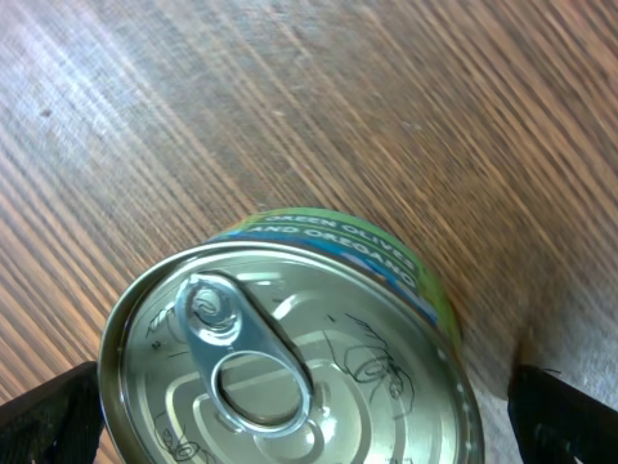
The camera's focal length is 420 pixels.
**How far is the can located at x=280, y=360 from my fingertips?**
Roughly 0.023 m.

